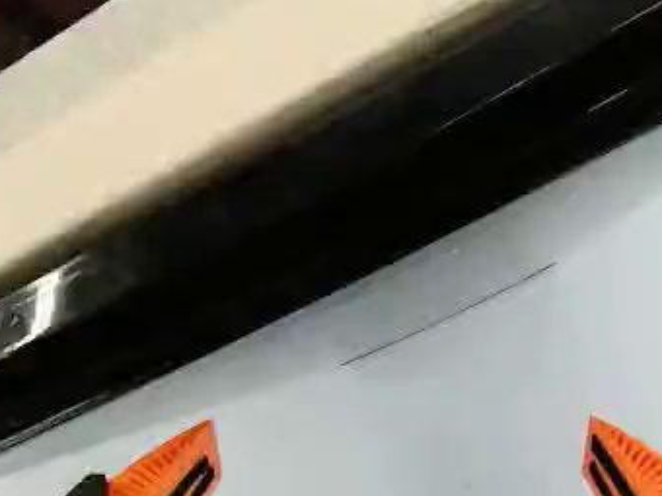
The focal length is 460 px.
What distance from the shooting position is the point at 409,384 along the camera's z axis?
2.877ft

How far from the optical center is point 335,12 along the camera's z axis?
118 mm

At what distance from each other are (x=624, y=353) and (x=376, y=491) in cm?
54.3

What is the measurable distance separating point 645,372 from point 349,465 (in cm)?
59.3

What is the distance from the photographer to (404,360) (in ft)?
2.914

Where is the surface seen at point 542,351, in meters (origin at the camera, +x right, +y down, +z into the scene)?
(0.396, 0.191, 0.812)

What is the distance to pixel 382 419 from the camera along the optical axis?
0.880 metres

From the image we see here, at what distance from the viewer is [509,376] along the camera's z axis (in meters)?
0.821

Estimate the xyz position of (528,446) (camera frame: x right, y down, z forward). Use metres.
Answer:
(0.369, 0.370, 0.786)

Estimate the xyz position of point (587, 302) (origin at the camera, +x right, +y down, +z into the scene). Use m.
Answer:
(0.475, 0.098, 0.806)

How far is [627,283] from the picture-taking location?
79.2cm

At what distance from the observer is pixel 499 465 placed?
79.6 centimetres

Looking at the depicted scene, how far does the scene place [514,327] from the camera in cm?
83.7

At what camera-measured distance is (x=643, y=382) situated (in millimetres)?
750
